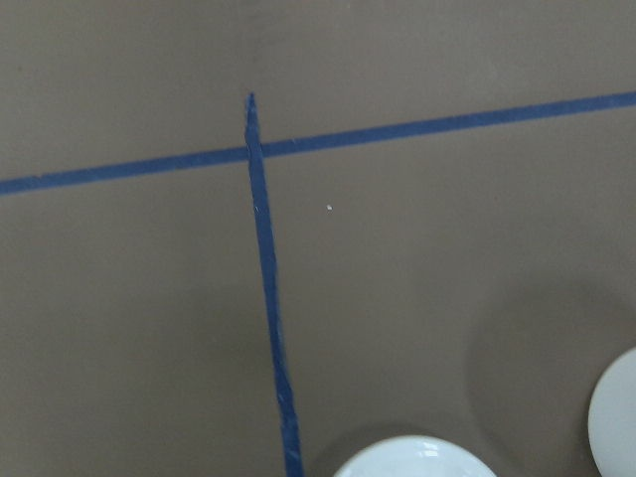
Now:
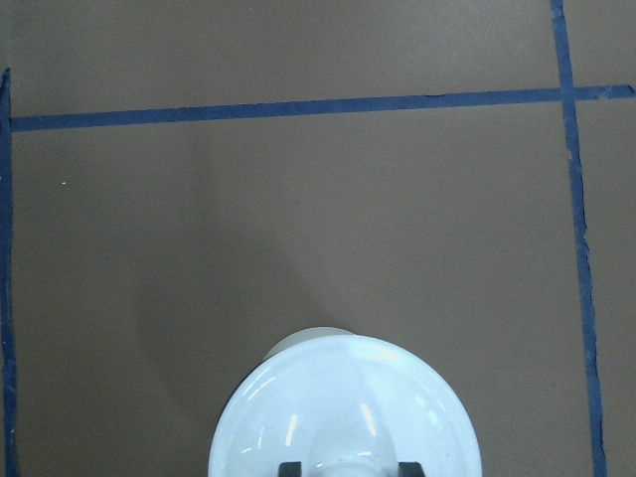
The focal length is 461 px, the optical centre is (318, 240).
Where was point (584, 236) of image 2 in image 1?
out of view
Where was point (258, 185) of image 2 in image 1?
[544, 192]
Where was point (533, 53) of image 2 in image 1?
out of view
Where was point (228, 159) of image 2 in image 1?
[505, 167]
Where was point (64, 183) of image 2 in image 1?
[327, 208]
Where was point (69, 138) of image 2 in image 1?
[327, 159]
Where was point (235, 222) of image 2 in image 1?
[525, 234]
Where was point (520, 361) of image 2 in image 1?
out of view
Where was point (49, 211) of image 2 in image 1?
[314, 240]
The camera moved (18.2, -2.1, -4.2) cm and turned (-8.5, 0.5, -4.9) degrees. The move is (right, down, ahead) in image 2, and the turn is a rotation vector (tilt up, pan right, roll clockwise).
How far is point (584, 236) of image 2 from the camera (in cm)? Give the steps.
Match in image 1: out of view, so can't triangulate
Depth by eye ≈ 32.5 cm
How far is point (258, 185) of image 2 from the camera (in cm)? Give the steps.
Match in image 1: (544, 192)
Lens distortion: small
With the camera's turn undone = (544, 192) rotated by (8.5, -0.5, 4.9) degrees = (551, 142)
Disparity in x = 551 - 258 = 293 px
Pixels from centre = 551 - 318 = 233 px
Depth = (focal length * move right - pixels from centre * move ahead) / disparity = (461 * 18.2 - 233 * (-4.2)) / 293 = (8390.2 - (-978.6)) / 293 = 9368.8 / 293 = 32.0 cm
